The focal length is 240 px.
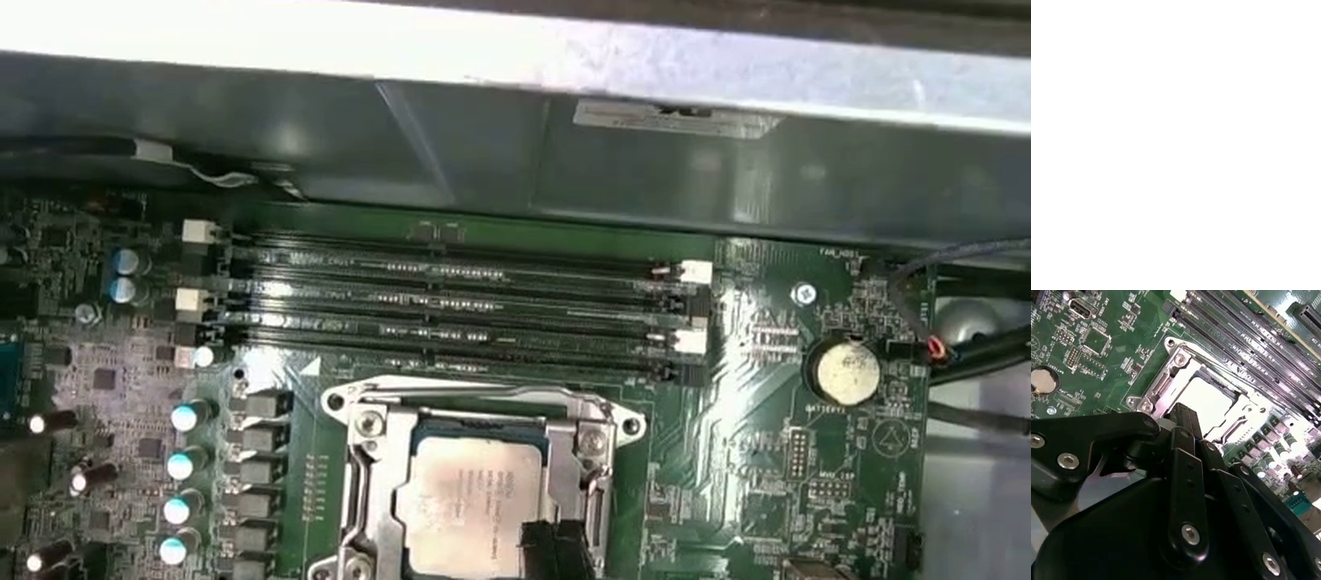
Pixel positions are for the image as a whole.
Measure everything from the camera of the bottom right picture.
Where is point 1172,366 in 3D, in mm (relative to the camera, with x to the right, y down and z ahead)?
(-3, -52, 181)

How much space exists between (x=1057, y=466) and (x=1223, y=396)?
0.147 meters

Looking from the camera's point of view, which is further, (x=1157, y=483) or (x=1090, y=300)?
(x=1090, y=300)

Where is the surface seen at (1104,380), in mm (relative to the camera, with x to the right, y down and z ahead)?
(-58, -44, 189)

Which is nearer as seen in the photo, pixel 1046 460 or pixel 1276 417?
pixel 1046 460

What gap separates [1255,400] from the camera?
0.200 metres

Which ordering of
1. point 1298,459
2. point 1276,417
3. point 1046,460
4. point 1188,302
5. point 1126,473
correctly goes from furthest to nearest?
point 1298,459 → point 1276,417 → point 1188,302 → point 1126,473 → point 1046,460

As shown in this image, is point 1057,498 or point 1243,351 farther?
point 1243,351

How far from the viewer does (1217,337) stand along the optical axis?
0.172m

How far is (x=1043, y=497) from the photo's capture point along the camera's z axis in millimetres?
70

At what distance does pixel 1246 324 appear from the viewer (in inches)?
6.61

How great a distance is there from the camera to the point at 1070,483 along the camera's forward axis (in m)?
0.069

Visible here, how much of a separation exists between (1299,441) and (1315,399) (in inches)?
1.72

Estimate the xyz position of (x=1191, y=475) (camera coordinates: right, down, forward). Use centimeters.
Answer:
(0.6, 1.5, 9.0)

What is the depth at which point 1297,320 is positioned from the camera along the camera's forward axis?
17.0 cm

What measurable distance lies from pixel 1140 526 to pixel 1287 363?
169 millimetres

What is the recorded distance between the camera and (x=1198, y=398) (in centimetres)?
19.1

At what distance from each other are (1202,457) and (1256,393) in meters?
0.104

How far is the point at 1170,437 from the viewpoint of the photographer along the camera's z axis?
0.120 metres

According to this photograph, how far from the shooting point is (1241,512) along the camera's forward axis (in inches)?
3.29

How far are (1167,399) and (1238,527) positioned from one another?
0.429ft

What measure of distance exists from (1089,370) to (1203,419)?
99mm

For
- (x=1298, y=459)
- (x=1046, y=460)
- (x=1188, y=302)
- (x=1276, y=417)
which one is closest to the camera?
(x=1046, y=460)
